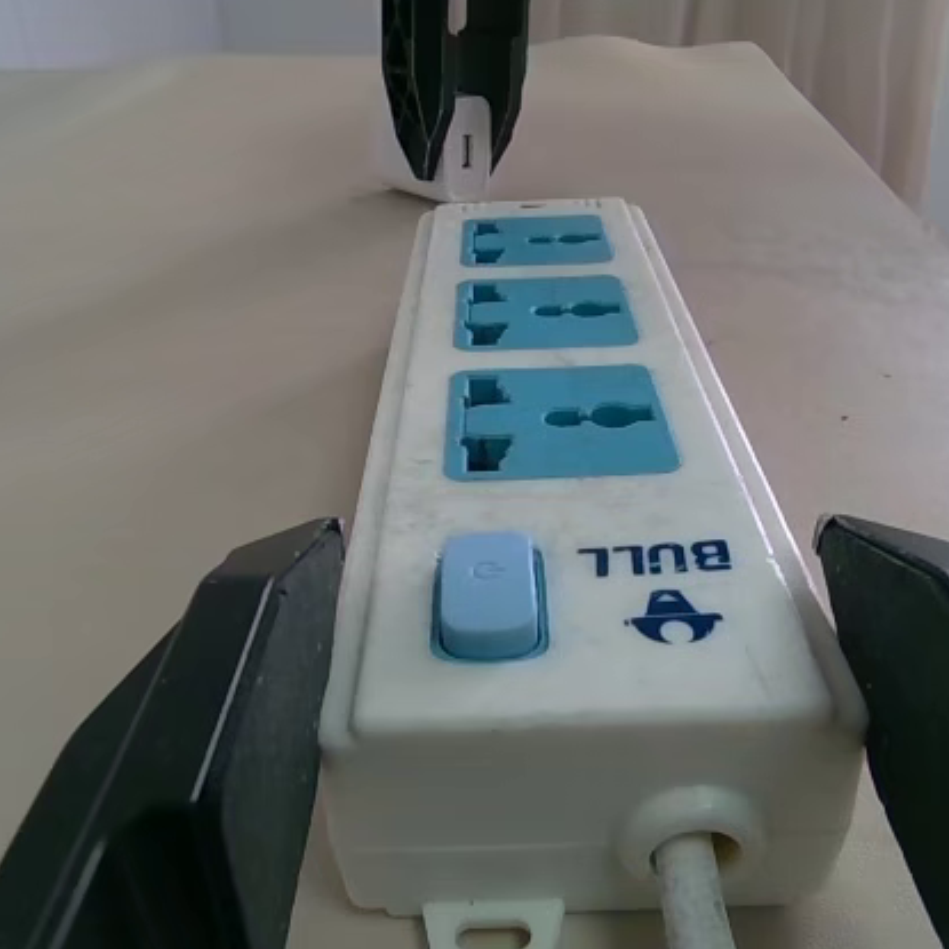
Side to side, the width of the blue switch is about 0.5 inches.
From the viewpoint of this photo, the power strip is 4.0 inches away.
Measured in 3D, the distance from the power strip to the blue printed logo is 0.5 inches.
